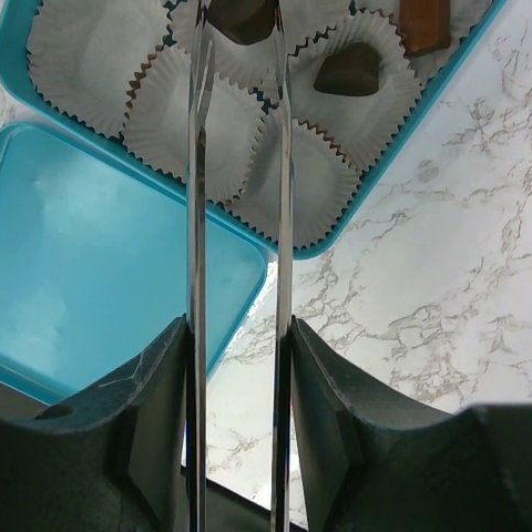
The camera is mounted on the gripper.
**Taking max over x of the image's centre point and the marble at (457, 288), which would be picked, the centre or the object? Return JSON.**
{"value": "the object"}

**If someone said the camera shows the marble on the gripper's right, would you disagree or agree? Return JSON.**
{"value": "agree"}

